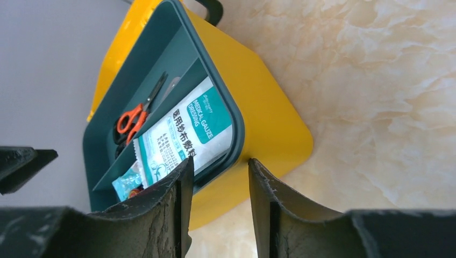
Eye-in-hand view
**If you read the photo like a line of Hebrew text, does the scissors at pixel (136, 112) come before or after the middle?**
After

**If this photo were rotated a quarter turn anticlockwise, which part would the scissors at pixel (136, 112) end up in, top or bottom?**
Bottom

